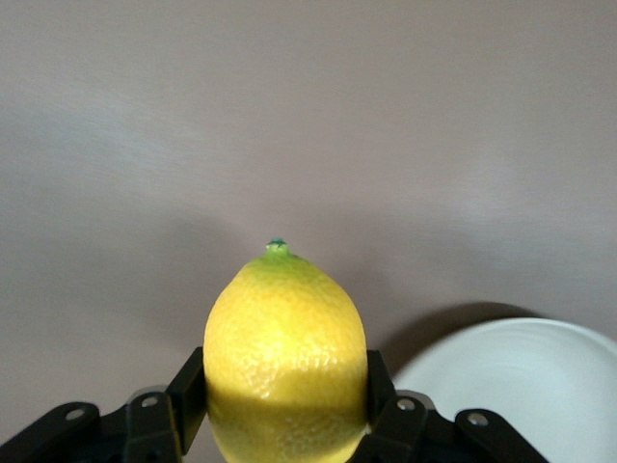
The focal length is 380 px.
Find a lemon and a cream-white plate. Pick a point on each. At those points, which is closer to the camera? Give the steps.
Lemon: pixel (285, 341), depth ≈ 12.6 cm
Cream-white plate: pixel (545, 373), depth ≈ 25.1 cm
Comparison: 12.6 < 25.1
Closer to the camera: lemon
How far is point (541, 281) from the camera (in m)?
0.255
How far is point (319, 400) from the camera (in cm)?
12.6
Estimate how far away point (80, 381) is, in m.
0.247
